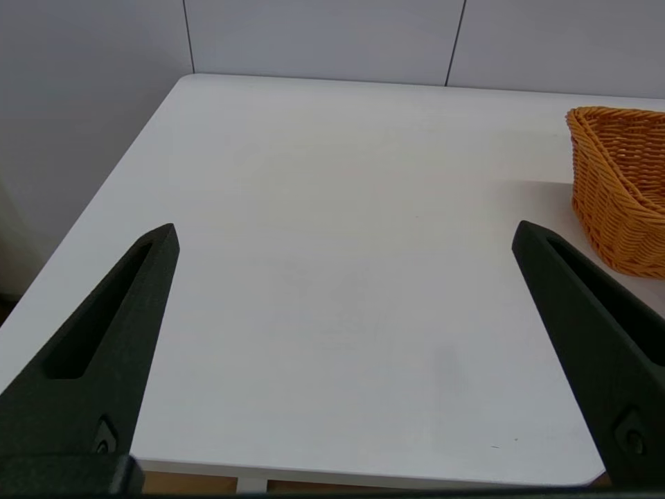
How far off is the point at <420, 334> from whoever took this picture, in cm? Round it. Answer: 35 cm
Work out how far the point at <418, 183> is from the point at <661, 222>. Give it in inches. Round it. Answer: 9 in
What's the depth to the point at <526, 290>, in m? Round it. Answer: 0.40 m
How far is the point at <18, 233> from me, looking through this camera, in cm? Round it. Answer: 90 cm
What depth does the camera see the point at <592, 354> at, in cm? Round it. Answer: 9 cm
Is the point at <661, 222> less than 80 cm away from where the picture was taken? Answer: Yes
